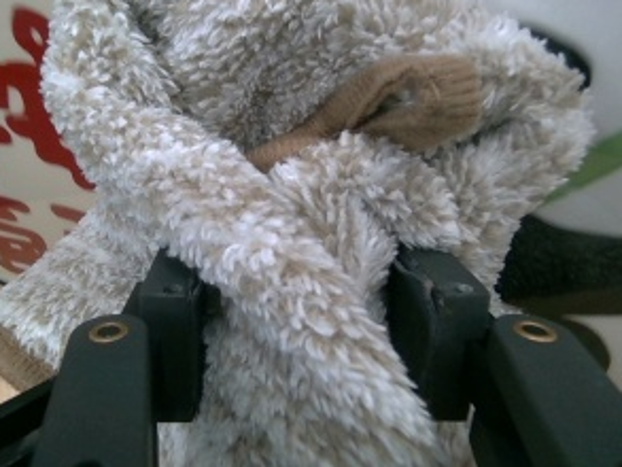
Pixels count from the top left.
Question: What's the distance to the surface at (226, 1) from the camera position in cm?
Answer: 8.1 cm

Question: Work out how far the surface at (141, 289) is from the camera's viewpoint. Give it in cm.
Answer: 7.1 cm

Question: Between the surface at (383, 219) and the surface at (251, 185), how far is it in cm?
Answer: 2.6 cm

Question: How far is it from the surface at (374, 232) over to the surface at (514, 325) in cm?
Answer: 2.7 cm

